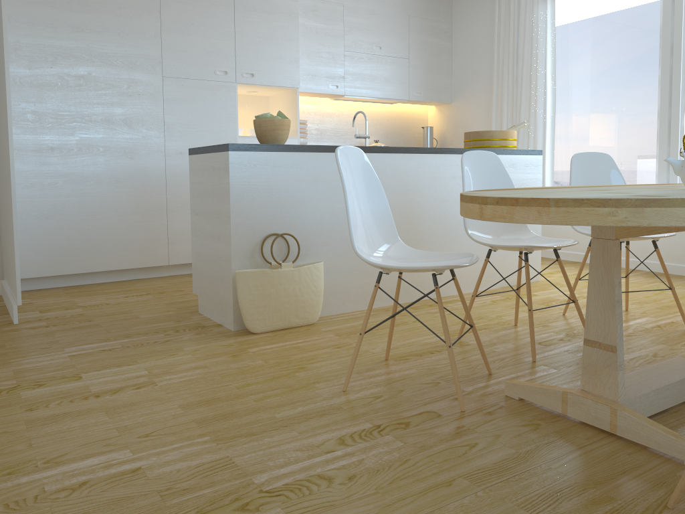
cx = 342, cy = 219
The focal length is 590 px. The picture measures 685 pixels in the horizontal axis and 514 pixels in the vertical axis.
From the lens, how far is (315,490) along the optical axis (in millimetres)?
1481

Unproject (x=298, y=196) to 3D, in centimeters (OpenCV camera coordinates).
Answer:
(-24, -12, 318)

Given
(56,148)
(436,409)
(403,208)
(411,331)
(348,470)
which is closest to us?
(348,470)

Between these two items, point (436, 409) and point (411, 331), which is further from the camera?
point (411, 331)

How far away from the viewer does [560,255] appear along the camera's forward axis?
537cm

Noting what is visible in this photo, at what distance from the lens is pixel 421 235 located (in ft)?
12.0

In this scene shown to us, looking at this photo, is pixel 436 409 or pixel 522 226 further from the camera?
pixel 522 226

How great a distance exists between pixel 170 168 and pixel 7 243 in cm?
133

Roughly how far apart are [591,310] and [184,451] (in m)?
1.29

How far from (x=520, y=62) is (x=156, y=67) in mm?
3256

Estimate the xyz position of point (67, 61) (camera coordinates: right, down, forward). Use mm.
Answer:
(-1930, -1110, 4152)

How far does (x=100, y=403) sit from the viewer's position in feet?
6.80

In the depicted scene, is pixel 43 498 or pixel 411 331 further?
pixel 411 331

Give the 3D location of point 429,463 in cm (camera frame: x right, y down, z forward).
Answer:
(24, 66, 161)

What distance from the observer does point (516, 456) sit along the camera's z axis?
1647mm

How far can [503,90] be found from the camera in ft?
18.8

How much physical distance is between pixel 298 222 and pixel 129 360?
1.10 metres

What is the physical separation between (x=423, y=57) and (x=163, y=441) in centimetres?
519

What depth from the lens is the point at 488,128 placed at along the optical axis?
6021 millimetres

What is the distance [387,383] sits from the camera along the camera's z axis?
2238mm

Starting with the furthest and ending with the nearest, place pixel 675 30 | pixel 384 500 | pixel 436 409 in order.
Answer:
1. pixel 675 30
2. pixel 436 409
3. pixel 384 500

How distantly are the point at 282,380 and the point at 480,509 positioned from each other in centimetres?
105

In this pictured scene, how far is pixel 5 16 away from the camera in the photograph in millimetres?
3105
